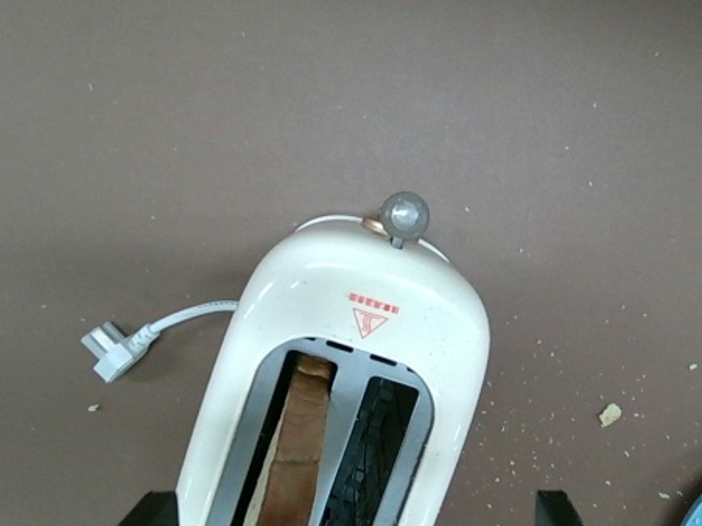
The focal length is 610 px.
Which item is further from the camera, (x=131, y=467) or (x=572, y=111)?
(x=131, y=467)

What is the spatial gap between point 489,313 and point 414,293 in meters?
0.181

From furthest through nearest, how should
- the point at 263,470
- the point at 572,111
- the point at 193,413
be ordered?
the point at 193,413 → the point at 572,111 → the point at 263,470

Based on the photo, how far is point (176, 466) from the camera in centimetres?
45.8

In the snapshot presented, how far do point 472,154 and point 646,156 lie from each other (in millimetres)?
130

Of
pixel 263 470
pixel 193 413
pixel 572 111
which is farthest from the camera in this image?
pixel 193 413

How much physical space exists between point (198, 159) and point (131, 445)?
0.217m

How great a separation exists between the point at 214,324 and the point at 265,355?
172 millimetres

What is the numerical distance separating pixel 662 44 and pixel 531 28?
9.7 centimetres

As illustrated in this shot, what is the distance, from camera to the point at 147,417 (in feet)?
1.491

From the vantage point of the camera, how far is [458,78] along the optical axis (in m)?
0.425

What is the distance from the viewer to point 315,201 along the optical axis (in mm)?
436

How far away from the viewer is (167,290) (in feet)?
1.458

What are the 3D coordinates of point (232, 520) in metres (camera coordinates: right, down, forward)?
(-0.057, 0.125, 0.295)

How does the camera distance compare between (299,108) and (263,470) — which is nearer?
(263,470)

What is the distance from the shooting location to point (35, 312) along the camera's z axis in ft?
1.470

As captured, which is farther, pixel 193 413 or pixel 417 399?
pixel 193 413

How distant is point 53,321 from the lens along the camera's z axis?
448mm

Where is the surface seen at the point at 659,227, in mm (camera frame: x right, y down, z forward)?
(230, -26, 433)

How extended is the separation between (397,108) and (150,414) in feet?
0.944

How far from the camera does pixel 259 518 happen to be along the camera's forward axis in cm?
21.5

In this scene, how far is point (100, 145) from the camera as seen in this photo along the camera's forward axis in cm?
43.4

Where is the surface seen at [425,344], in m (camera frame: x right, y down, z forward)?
(0.035, 0.038, 0.281)
